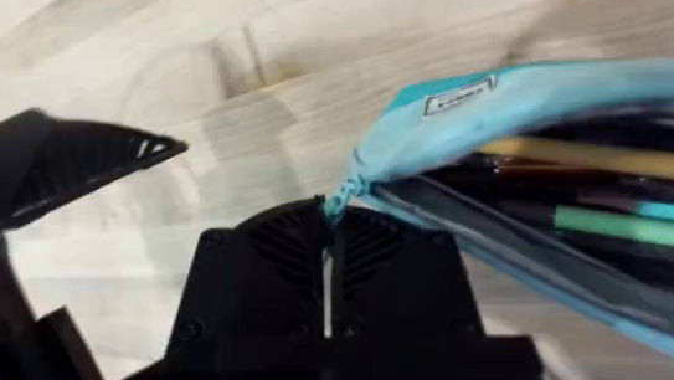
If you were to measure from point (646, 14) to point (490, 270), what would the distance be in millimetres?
151

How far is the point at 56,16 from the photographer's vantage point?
42.1 cm

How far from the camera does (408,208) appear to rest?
205 mm

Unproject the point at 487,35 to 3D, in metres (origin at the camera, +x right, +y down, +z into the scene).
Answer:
(0.081, -0.083, 0.243)

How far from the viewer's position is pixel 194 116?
35.8 centimetres

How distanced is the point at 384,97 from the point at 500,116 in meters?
0.109

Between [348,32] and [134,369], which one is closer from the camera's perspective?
[348,32]

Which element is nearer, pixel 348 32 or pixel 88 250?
pixel 348 32

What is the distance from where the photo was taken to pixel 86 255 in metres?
0.468

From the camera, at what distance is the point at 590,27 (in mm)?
221

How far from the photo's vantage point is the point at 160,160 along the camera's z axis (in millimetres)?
227

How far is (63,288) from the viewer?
502 millimetres

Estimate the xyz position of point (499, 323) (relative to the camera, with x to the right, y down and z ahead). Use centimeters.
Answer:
(9.5, 7.8, 27.3)

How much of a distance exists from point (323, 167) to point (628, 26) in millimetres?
185

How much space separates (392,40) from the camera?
10.56 inches

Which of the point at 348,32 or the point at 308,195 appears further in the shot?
the point at 308,195

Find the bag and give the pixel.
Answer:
(566, 92)

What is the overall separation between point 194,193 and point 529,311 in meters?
0.262
